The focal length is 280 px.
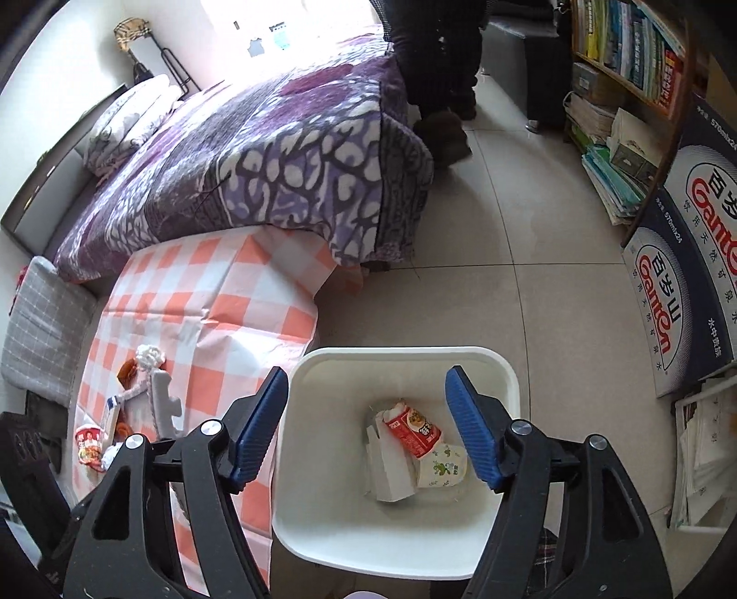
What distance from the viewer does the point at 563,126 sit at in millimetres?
675

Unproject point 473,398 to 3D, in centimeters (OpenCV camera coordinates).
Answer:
(3.7, 3.4, 9.1)

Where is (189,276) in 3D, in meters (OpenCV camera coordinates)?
(-0.294, -0.041, 0.400)

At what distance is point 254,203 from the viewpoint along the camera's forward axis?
0.422m

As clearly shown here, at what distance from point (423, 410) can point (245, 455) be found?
0.403 meters

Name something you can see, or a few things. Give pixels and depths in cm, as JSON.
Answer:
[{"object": "white bin", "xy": [396, 544], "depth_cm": 22.7}]

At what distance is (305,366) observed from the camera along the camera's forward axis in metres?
0.284

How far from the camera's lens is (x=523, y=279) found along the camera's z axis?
540 mm

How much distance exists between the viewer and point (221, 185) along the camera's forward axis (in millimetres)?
416

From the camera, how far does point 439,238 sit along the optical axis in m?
0.643

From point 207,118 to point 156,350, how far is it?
2.168 feet

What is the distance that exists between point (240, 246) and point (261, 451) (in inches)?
15.54

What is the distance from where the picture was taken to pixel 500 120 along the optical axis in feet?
2.757

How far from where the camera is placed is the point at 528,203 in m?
0.627

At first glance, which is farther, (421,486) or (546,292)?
(546,292)

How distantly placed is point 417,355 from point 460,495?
29.3cm

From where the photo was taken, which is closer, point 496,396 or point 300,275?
point 496,396
